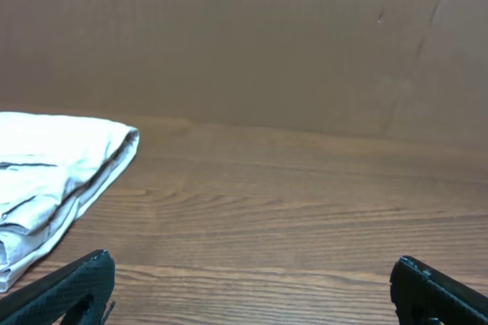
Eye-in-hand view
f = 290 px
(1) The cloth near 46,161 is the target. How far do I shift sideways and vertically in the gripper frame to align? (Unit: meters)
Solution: The gripper should go 0.234 meters to the left and 0.069 meters down.
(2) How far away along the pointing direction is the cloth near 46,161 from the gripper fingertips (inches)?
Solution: Approx. 8.8 inches.
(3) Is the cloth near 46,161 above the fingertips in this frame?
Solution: Yes.
